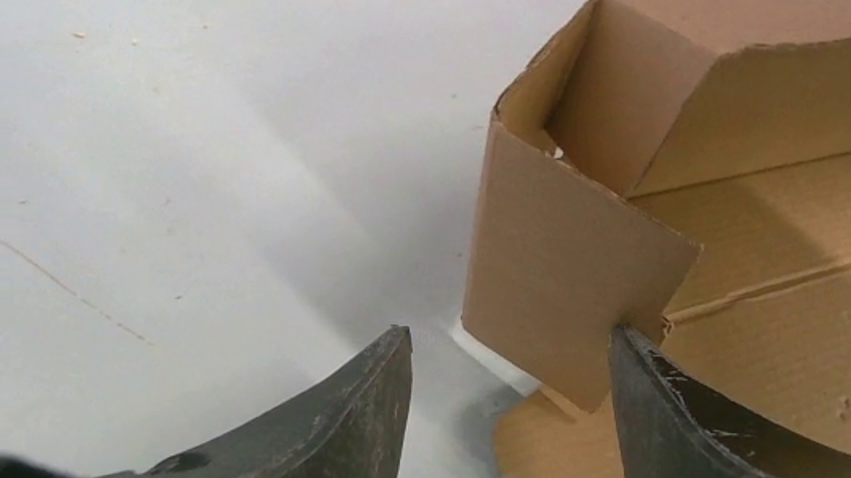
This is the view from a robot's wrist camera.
To line up with the box at (741, 170), the gripper must shift right.
Counting only the direction the gripper points, the box at (741, 170) is ahead of the jaw tips by 9.8 cm.
